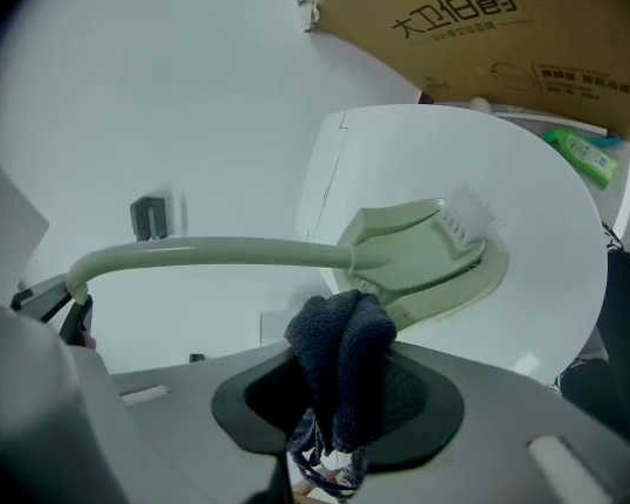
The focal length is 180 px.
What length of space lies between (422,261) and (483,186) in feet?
0.366

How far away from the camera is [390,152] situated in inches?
9.26

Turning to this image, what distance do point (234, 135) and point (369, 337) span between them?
69.6cm

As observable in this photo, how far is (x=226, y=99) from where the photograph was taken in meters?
0.448

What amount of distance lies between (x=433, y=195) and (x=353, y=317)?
0.581 feet

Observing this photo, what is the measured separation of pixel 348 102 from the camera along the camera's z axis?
53.9cm

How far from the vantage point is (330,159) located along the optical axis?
42.3 cm

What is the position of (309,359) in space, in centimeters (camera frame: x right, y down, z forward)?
(-0.4, 5.2, 7.8)

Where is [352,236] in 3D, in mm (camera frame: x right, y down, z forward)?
(29, -12, 135)

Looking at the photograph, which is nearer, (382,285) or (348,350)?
(348,350)

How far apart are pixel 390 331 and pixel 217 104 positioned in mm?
734

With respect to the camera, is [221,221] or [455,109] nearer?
[455,109]

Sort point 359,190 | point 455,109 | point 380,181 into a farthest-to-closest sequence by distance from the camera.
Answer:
1. point 359,190
2. point 380,181
3. point 455,109

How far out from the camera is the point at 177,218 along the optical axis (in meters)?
0.619

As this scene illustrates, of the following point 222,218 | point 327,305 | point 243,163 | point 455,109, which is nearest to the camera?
point 327,305

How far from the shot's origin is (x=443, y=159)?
15.8 cm

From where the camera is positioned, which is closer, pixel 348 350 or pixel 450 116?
pixel 348 350

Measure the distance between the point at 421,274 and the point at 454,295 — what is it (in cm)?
2.6

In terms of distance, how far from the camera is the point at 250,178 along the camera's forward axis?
62.4 cm

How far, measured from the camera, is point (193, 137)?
1.593 feet

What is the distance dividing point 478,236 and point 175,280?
1.045 metres

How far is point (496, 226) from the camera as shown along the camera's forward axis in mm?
111

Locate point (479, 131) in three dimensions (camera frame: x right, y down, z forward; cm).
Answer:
(16.6, -12.7, 11.3)
